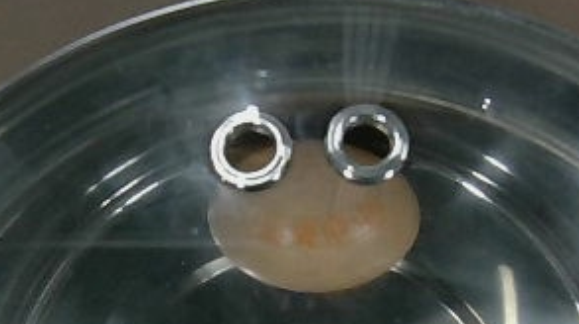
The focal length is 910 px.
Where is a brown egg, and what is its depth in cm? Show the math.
Pixel: (321, 232)
Opposite edges: (221, 186), (404, 255)
Size in pixels = √((404 − 221)² + (255 − 186)²) = 196 px
True size ≈ 5.5 cm
Depth = focal length × true size / size in pixels = 910 × 5.5 / 196 = 25.5 cm
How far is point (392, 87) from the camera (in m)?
0.207
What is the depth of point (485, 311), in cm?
27.6
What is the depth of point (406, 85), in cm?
20.6
